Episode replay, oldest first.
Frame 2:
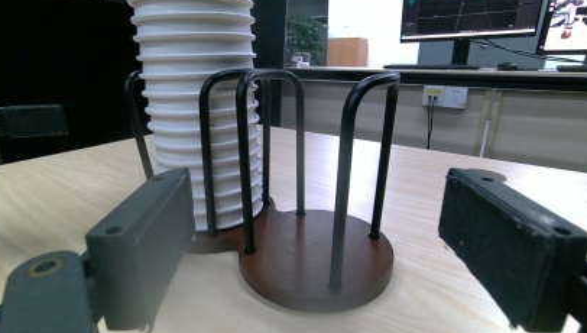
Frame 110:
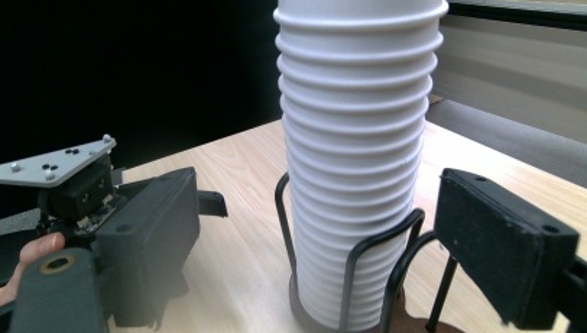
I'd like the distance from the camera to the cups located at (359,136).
Approximately 162 millimetres
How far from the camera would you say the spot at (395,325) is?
Approximately 267 millimetres
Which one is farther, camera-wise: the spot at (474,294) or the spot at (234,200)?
The spot at (234,200)
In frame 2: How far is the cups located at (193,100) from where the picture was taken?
Approximately 207 millimetres
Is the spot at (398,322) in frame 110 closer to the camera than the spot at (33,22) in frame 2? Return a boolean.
True
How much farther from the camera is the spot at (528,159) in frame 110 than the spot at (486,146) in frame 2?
223 millimetres
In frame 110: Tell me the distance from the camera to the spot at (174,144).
Approximately 1216 millimetres
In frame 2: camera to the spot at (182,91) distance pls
Approximately 206 millimetres
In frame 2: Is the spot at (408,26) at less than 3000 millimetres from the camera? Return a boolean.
True
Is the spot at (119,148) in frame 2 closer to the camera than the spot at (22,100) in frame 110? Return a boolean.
True
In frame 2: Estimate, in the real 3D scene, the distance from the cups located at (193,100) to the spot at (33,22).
Approximately 1158 millimetres
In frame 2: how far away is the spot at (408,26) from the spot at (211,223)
Approximately 1800 millimetres
